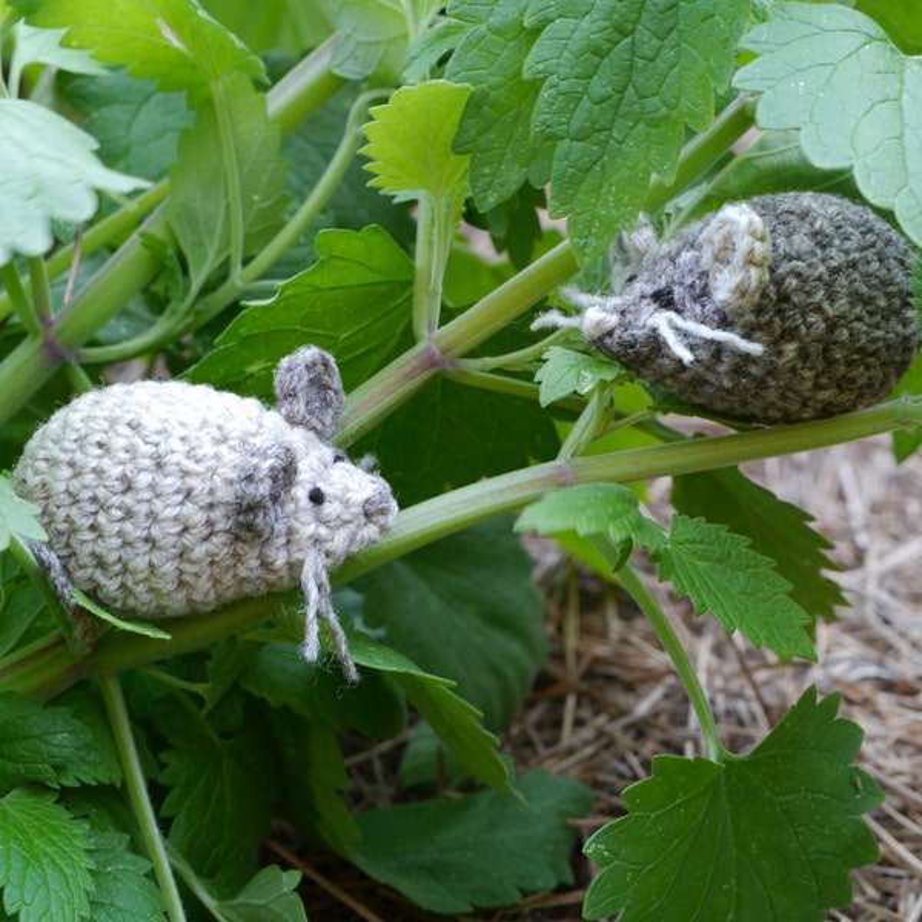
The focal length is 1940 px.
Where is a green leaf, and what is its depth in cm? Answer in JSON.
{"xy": [741, 830], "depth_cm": 38.0}
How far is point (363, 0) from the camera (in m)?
0.42
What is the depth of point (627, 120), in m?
0.35
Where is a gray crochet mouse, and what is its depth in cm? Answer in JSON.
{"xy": [203, 497], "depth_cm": 34.8}
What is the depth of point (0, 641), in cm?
38.4
